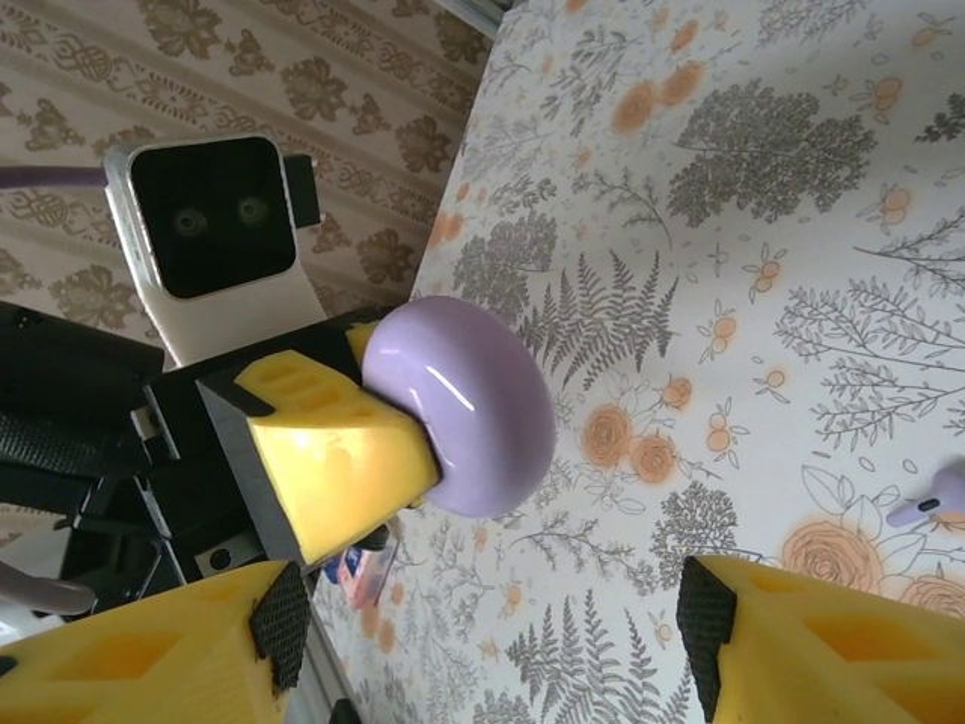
* **case position in the image:** (460, 401)
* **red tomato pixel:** not found
